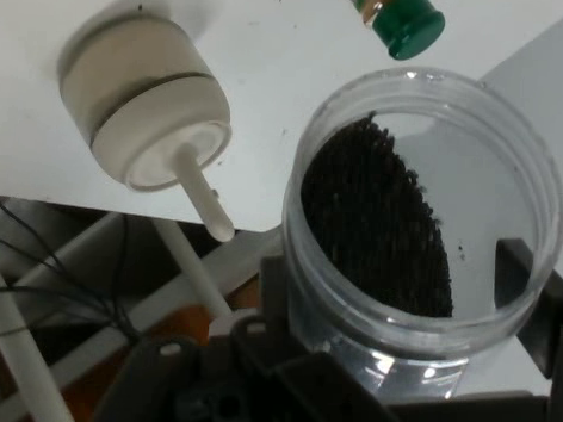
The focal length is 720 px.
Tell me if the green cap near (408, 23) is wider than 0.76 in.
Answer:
yes
